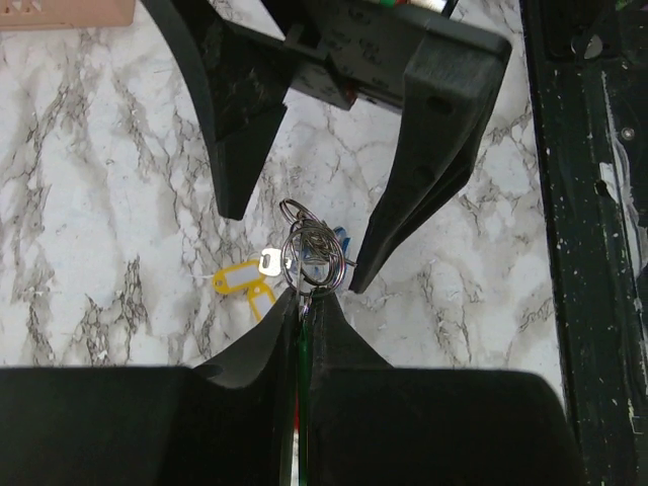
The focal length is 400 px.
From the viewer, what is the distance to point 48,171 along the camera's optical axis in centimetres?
39.1

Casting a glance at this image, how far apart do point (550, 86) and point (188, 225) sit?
0.377 m

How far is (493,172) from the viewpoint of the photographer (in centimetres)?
37.1

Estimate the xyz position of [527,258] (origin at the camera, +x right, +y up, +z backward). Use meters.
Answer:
(0.178, -0.009, -0.353)

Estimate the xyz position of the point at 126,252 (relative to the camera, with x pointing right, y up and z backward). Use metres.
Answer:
(-0.189, -0.004, -0.369)

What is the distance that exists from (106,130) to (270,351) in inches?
15.83

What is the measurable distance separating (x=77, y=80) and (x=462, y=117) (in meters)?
0.450

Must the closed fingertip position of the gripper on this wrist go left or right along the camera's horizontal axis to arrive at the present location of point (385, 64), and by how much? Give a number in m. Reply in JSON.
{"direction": "right", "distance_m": 0.026}

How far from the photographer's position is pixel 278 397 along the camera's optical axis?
0.067 m

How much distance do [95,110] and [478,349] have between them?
1.433 feet

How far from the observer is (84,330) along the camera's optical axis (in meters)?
0.355

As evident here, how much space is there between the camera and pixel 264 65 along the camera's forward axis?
18.3 centimetres

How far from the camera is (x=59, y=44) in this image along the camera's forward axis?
423 millimetres

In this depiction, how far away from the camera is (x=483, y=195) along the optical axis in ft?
1.203

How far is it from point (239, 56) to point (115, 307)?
0.282 m

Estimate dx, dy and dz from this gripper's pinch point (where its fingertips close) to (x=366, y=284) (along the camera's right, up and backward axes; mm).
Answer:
(25, 2, -39)

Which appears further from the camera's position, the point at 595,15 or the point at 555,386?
the point at 595,15

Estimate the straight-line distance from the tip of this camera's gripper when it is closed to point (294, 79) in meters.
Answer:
0.111

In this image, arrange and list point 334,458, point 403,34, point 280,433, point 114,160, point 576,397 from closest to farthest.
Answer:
point 334,458 < point 280,433 < point 403,34 < point 576,397 < point 114,160

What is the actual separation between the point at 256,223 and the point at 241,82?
0.673ft

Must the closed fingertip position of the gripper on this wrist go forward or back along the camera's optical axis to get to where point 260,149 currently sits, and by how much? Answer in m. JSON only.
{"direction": "forward", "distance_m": 0.059}

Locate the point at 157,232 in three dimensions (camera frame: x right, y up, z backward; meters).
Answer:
(-0.160, 0.015, -0.372)

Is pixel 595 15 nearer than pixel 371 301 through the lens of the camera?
No

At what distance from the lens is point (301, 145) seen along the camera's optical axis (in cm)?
38.5

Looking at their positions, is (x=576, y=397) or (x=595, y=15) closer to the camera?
(x=576, y=397)

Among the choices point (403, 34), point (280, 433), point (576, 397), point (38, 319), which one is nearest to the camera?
point (280, 433)

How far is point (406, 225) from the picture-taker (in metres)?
0.188
